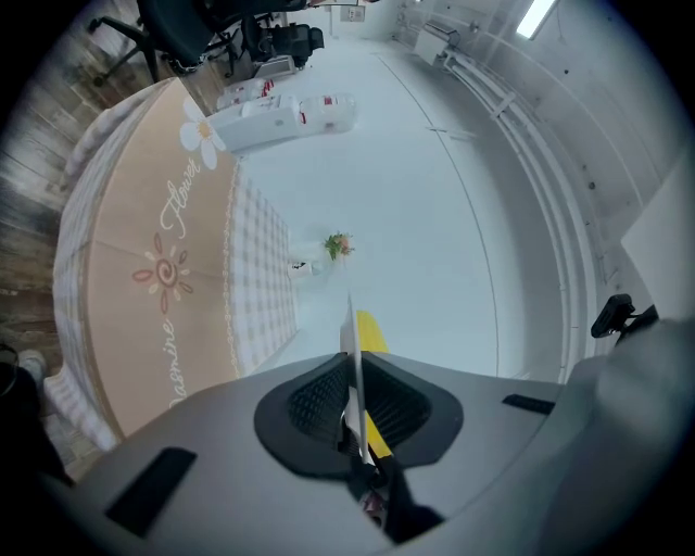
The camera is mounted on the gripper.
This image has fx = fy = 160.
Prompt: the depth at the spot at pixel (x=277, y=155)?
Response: Roughly 119.2 cm

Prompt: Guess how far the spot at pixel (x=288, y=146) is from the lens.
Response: Roughly 121.6 cm

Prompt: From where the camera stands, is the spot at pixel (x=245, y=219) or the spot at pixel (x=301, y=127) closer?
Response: The spot at pixel (x=245, y=219)

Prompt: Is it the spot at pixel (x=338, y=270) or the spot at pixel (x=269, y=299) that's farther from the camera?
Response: The spot at pixel (x=338, y=270)

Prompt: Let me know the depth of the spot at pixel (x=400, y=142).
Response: Roughly 124.6 cm

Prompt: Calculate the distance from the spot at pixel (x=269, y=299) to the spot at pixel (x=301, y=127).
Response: Roughly 153.7 cm

